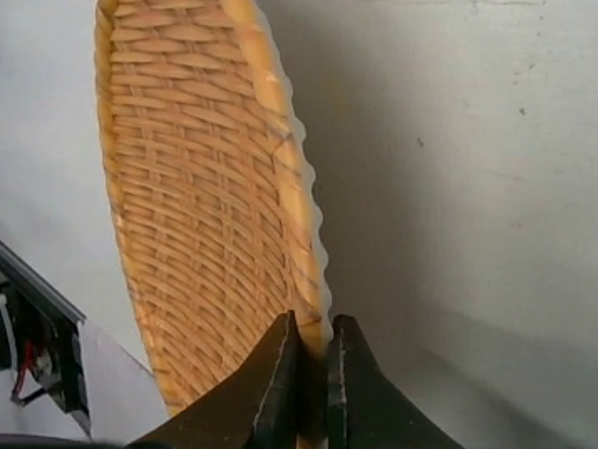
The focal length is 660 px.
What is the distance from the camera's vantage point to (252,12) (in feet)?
0.45

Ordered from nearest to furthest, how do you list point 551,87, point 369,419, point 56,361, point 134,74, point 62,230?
point 369,419, point 551,87, point 134,74, point 62,230, point 56,361

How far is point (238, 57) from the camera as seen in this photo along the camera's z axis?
0.571ft

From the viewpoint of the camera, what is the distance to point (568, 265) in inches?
4.88

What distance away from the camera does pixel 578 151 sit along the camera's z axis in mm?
119

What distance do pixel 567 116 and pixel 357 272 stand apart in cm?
7.5

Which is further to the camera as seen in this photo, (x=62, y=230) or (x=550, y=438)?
(x=62, y=230)

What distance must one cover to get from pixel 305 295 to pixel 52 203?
1.027 feet

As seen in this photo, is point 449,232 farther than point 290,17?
No

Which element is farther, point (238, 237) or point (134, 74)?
point (134, 74)

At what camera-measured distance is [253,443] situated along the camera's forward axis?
82 millimetres

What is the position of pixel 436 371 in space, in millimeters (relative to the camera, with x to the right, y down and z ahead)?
(34, 36, 159)

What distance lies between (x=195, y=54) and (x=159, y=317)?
10.5cm

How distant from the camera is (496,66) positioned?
13.1 cm

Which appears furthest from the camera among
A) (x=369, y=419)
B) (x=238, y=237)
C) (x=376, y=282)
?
(x=238, y=237)

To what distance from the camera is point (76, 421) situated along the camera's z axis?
46.4 cm

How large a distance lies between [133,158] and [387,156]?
0.389ft

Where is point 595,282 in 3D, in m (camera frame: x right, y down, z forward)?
(0.056, 0.011, 0.120)

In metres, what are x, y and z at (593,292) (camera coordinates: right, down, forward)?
(0.056, 0.013, 0.120)

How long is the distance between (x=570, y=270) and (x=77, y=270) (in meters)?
0.32

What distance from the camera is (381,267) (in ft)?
0.56

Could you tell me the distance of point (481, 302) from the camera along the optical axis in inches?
5.65

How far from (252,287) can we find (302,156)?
0.07 meters
